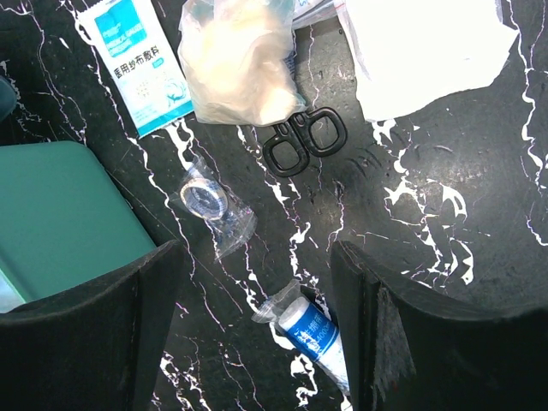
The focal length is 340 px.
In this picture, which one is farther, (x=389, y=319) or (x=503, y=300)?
(x=503, y=300)

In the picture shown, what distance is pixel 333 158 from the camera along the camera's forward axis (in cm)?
24.7

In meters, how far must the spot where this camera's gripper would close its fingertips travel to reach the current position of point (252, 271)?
0.146

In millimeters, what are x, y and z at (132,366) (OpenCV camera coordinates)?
(-39, 44, 92)

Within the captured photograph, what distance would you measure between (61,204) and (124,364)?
0.189 metres

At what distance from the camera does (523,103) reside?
211 mm

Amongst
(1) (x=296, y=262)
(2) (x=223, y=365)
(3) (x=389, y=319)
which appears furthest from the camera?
(2) (x=223, y=365)

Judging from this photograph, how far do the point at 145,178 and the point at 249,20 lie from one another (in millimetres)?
167

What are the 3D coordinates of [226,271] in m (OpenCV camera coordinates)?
(-0.042, 0.055, 0.296)

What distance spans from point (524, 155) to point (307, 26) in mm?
167

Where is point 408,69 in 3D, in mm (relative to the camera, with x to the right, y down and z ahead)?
(83, -87, 209)

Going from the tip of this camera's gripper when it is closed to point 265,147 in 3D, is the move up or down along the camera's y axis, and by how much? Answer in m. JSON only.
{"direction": "up", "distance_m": 0.063}

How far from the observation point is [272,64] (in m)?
0.206

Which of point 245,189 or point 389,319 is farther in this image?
point 245,189

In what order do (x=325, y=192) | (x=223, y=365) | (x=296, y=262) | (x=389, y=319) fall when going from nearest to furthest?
(x=389, y=319) → (x=325, y=192) → (x=296, y=262) → (x=223, y=365)

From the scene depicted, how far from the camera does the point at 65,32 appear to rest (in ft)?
0.874

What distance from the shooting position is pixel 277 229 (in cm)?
27.4

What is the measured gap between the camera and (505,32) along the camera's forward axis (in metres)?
0.191

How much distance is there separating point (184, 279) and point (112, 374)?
0.234m

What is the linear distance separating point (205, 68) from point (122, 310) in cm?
15.2

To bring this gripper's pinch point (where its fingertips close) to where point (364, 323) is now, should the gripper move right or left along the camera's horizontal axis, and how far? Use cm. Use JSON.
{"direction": "right", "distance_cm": 3.5}

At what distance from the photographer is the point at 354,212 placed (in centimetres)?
25.6

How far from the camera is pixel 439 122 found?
22.4 centimetres

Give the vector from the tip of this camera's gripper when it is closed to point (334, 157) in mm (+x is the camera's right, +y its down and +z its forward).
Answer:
(52, -55, 98)

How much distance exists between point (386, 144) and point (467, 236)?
8.9 cm

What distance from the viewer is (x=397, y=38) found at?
203 mm

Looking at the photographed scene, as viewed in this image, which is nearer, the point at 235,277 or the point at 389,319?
the point at 389,319
